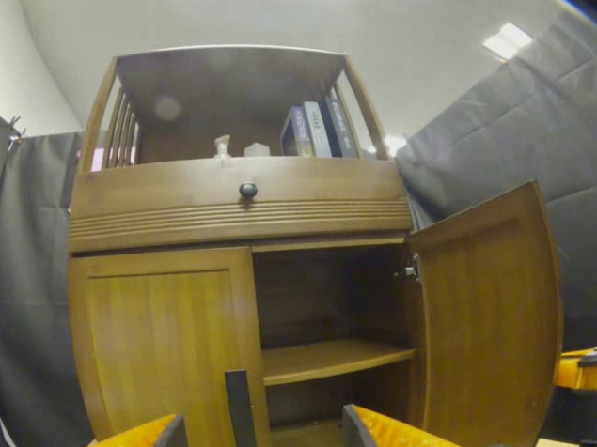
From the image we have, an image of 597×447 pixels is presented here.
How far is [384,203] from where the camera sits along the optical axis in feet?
1.749

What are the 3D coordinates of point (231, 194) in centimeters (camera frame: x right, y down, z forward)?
(-10.4, -5.3, 46.5)

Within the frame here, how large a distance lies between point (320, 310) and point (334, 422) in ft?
1.298

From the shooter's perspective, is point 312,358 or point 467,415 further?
point 312,358

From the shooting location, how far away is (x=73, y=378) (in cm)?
64.8

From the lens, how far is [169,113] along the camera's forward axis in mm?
850

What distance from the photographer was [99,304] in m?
0.350

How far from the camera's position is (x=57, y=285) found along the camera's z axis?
748 mm

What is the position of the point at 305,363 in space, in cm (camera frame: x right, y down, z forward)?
(1.8, 27.9, 47.8)

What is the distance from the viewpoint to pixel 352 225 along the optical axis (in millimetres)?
496

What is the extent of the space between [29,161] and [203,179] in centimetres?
101.1

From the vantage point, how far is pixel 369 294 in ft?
2.138

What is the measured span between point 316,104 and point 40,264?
105.5cm

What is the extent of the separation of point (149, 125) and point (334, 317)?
90.2 cm

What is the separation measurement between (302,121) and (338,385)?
842mm

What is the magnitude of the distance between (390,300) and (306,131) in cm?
50.0

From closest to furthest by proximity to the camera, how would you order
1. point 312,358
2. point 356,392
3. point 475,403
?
point 475,403
point 312,358
point 356,392

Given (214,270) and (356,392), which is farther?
(356,392)

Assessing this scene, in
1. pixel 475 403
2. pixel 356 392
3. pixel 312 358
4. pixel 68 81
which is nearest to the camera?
pixel 475 403

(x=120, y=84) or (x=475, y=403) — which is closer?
(x=475, y=403)

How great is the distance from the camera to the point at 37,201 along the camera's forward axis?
0.805m

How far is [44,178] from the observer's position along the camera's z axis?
0.854 m

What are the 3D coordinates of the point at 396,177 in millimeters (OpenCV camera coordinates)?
(193, -107, 567)
